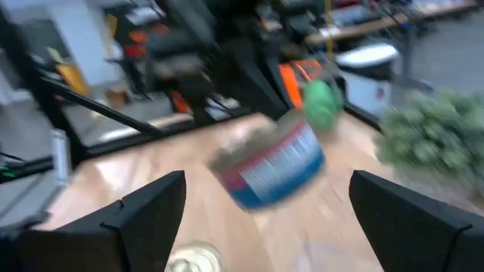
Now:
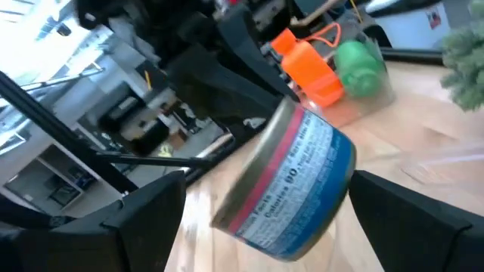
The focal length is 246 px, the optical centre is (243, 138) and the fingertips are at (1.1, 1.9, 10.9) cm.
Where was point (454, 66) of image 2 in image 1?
[384, 132]
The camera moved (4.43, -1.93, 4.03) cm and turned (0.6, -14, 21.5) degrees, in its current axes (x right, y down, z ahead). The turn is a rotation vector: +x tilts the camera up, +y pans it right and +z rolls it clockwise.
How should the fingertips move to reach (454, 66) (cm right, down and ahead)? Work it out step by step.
In image 1: (384, 132)
Lens distortion: small
With the camera's turn undone = (384, 132) rotated by (-0.6, 14, -21.5) degrees = (462, 60)
Parallax in x = 462 - 454 = 8 px, too small to triangulate
Depth ≈ 24.0 cm
Right of the camera ≈ 21.0 cm
Down from the camera ≈ -7.1 cm
Offset = (right, down, depth) - fingertips = (21.0, -7.1, 24.0) - (1.1, 1.9, 10.9) = (19.9, -9.0, 13.1) cm
Would the fingertips close on that exact spot? no
